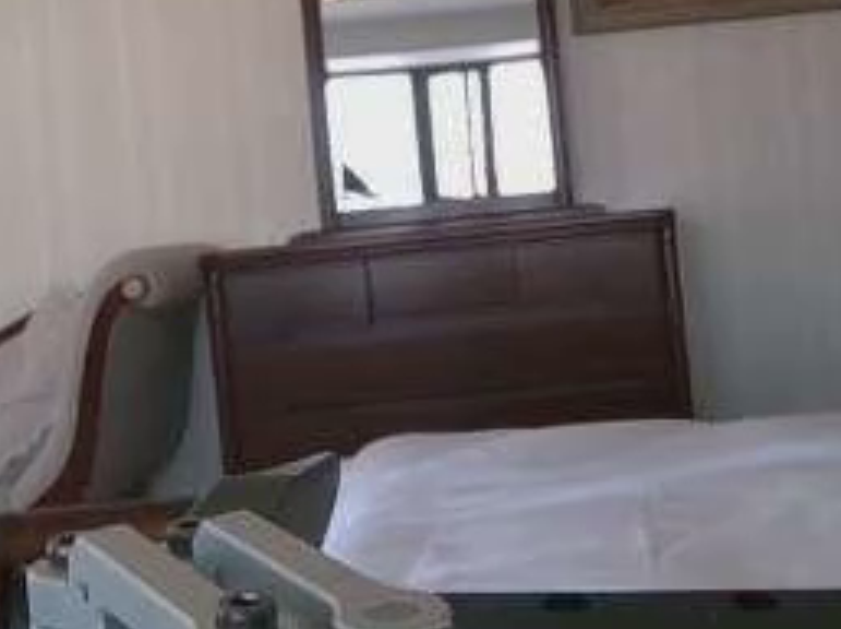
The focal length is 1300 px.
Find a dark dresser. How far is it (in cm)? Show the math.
Pixel: (499, 322)
Edges: (215, 361), (679, 302)
Span in pixels = sqrt((679 - 215)**2 + (361 - 302)**2) = 468 px
Physical span ~ 114.0 cm
Depth = focal length * physical span / span in pixels = 1300 * 114.0 / 468 = 316.7 cm
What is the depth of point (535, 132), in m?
3.62
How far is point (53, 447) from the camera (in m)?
2.87
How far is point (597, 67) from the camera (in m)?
3.67
